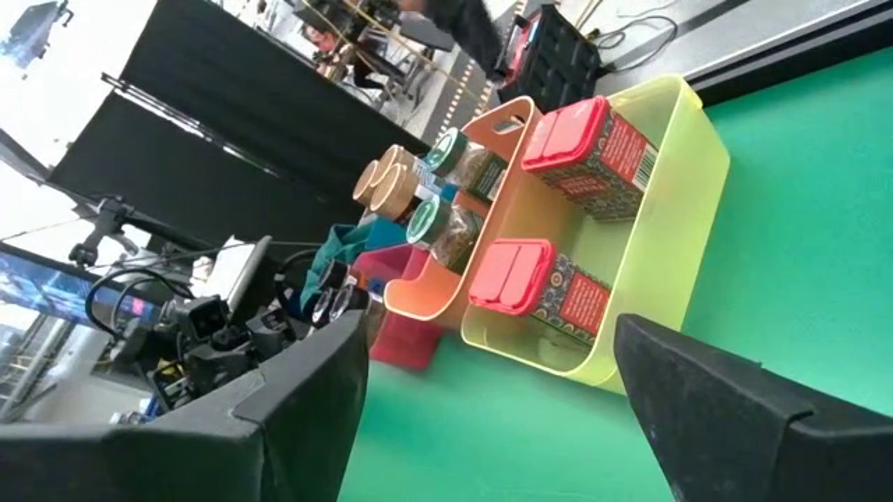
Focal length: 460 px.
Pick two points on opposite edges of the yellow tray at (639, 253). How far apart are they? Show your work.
True size ≈ 14.0 cm
Opposite edges: (501, 191), (702, 251)
Size in pixels = sqrt((702 - 501)^2 + (251 - 191)^2) = 210 px
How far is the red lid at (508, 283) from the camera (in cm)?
28.2
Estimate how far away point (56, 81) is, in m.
2.77
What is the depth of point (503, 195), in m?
0.34
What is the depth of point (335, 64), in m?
4.57
